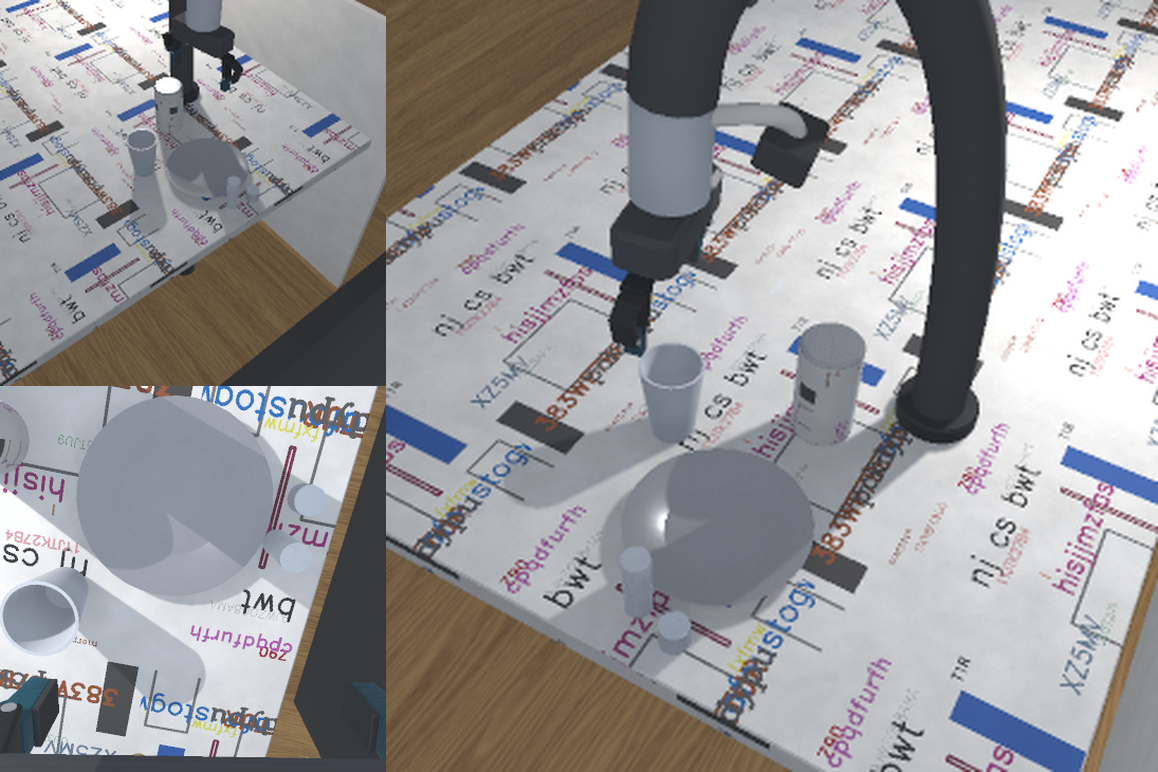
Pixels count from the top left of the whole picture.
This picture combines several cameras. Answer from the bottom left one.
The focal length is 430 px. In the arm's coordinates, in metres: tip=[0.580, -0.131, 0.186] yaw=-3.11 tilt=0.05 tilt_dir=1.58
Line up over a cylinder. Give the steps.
Cylinder: at (287, 551)
Where the gripper would land: (185, 548)
Offset right in the picture ≈ 0.082 m
Offset up in the picture ≈ 0.012 m
Picture right, in the arm's axes = (cos(yaw), sin(yaw)) = (cos(-3.11), sin(-3.11)) = (-1.000, -0.032)
Picture up, in the arm's axes = (-sin(yaw), cos(yaw)) = (0.032, -1.000)
Move = offset right · picture right + offset up · picture up = 0.082 · (-1.000, -0.032) + 0.012 · (0.032, -1.000) = (-0.082, -0.015) m
Goal = tip + move = (0.580, -0.131) + (-0.082, -0.015) = (0.498, -0.146) m
Distance to move = √((-0.082)² + (-0.015)²) = 0.083 m
Lined up before the move (within 0.02 m)? 0.083 ≥ 0.02, so no
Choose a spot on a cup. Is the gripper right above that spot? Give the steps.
Cup: at (45, 611)
Where the gripper would land: (185, 548)
Offset right in the picture ≈ -0.138 m
Offset up in the picture ≈ -0.061 m
Picture right, in the arm's axes = (cos(yaw), sin(yaw)) = (cos(-3.11), sin(-3.11)) = (-1.000, -0.032)
Picture up, in the arm's axes = (-sin(yaw), cos(yaw)) = (0.032, -1.000)
Move = offset right · picture right + offset up · picture up = -0.138 · (-1.000, -0.032) + (-0.061) · (0.032, -1.000) = (0.136, 0.065) m
Goal = tip + move = (0.580, -0.131) + (0.136, 0.065) = (0.716, -0.066) m
Distance to move = √(0.136² + 0.065²) = 0.151 m
Lined up (within 0.02 m)? 0.151 ≥ 0.02, so no
